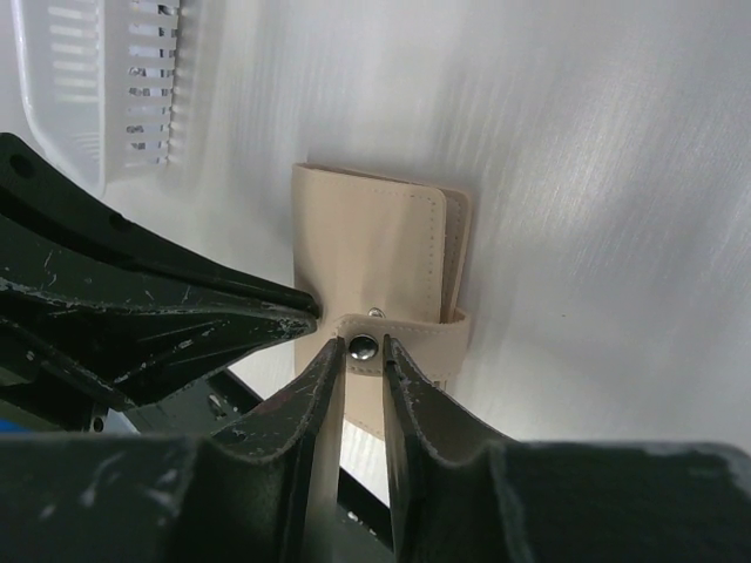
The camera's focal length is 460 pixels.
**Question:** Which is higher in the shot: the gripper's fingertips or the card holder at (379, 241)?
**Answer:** The card holder at (379, 241).

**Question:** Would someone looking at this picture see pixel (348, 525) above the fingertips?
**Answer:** No.

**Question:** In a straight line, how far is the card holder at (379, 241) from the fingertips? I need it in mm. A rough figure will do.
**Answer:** 39 mm.

